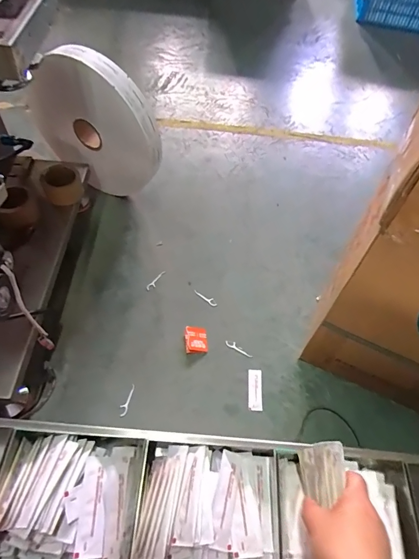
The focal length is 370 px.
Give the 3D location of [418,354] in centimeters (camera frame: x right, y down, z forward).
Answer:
(39.9, 14.3, 70.7)

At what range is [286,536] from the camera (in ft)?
1.327

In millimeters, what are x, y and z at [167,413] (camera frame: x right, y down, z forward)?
(-96, 305, 846)

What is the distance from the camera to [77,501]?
15.76 inches

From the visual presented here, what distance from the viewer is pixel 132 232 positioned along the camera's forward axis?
1151 millimetres

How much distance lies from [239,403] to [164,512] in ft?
1.534

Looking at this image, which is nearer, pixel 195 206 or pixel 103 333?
pixel 103 333

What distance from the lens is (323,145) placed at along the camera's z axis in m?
1.513

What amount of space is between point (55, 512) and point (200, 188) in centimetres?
104.4

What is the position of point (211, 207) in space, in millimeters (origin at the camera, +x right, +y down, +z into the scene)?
(7, -234, 1204)

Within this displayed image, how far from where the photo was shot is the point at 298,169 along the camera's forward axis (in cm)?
142.4

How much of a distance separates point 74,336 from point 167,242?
38.6cm

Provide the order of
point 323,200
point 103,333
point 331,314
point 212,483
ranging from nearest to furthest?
point 212,483, point 331,314, point 103,333, point 323,200

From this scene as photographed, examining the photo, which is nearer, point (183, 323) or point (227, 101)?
point (183, 323)

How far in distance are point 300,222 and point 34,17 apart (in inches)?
34.39

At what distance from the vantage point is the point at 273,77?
2.022 metres

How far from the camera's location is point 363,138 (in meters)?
1.599

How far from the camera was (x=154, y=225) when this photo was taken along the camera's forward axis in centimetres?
115.3

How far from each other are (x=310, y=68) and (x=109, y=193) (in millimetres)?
1494

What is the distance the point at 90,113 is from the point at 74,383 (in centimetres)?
73.6

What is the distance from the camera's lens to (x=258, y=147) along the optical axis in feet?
4.813

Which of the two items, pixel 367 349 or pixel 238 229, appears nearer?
pixel 367 349

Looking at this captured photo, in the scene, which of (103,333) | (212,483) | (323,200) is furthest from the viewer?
(323,200)
